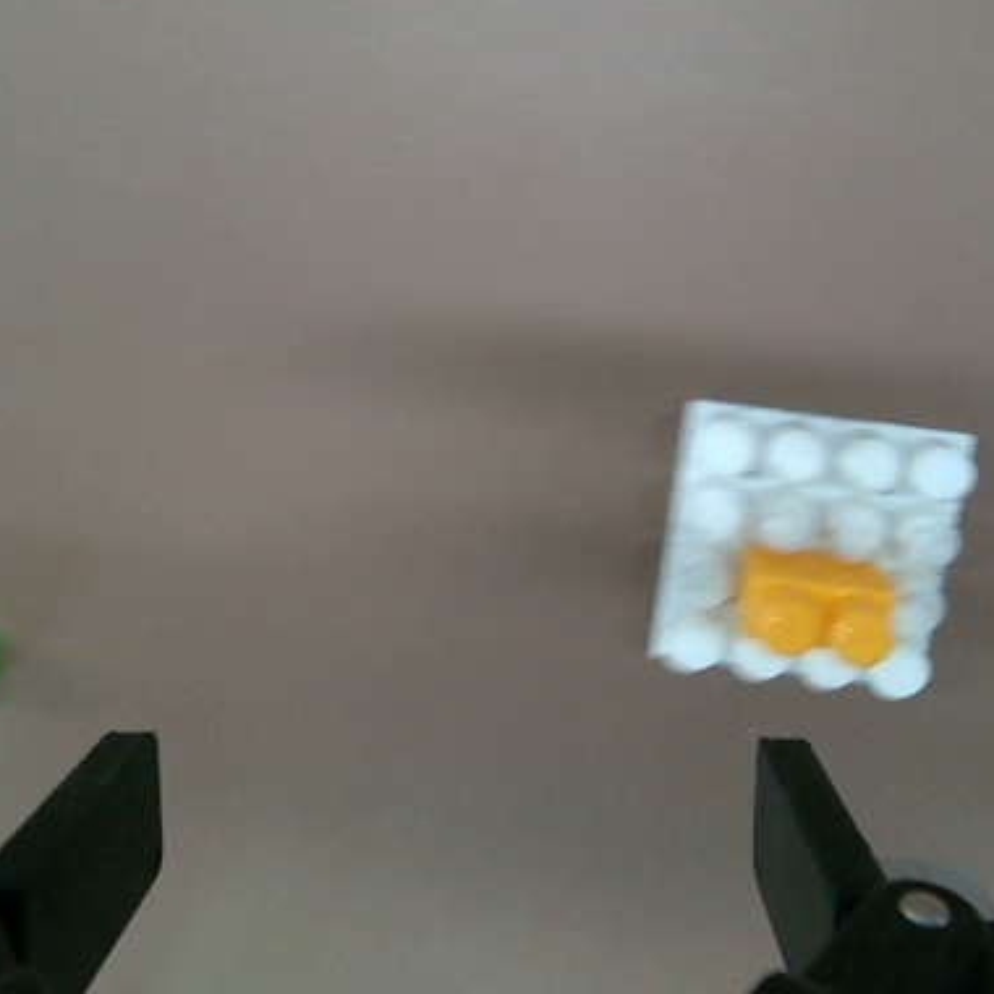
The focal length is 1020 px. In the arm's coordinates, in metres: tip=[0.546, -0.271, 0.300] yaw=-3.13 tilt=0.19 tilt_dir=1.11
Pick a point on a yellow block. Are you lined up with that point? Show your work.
Yellow block: at (806, 600)
Going straight down, the gripper lands at: (560, 343)
Offset right in the picture ≈ 0.106 m
Offset up in the picture ≈ -0.100 m
Picture right, in the arm's axes = (cos(yaw), sin(yaw)) = (cos(-3.13), sin(-3.13)) = (-1.000, -0.012)
Picture up, in the arm's axes = (-sin(yaw), cos(yaw)) = (0.012, -1.000)
Move = offset right × picture right + offset up × picture up = 0.106 × (-1.000, -0.012) + (-0.100) × (0.012, -1.000) = (-0.107, 0.099) m
Target = tip + move = (0.546, -0.271) + (-0.107, 0.099) = (0.439, -0.172) m
Distance to move = √((-0.107)² + 0.099²) = 0.146 m
Lined up (within 0.02 m)? 0.146 ≥ 0.02, so no
